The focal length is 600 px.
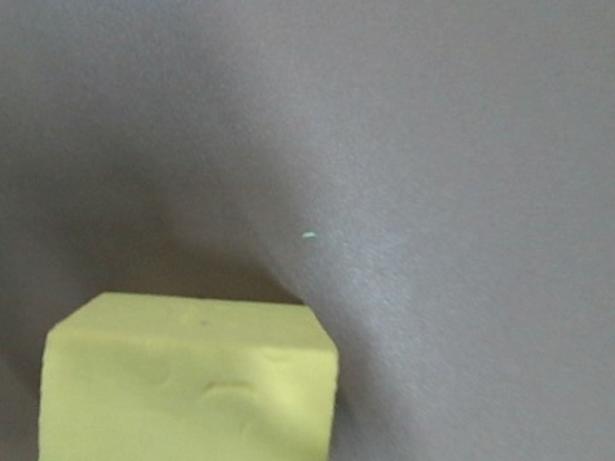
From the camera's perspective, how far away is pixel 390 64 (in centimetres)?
17.8

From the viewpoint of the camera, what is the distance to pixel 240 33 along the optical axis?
0.565ft

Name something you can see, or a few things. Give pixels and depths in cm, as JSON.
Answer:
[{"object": "loose yellow block", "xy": [189, 454], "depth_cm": 11.6}]

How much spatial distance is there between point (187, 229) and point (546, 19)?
120mm

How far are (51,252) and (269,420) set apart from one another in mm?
89

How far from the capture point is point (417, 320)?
18.2cm

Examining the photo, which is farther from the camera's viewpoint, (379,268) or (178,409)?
(379,268)

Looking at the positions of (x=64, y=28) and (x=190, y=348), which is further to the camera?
(x=64, y=28)

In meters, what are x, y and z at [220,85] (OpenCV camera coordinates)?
(-0.025, -0.041, 0.172)

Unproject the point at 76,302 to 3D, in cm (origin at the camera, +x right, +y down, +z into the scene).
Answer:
(-6.8, 2.1, 16.9)

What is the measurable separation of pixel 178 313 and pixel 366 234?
2.44 inches

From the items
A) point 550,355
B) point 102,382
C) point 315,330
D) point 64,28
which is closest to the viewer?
point 102,382

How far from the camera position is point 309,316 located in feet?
0.53

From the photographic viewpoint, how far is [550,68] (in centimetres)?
18.4

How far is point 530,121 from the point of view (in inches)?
7.22

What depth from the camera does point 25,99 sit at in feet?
0.54

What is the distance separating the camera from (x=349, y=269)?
0.587 ft

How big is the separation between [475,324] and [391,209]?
4.3 cm
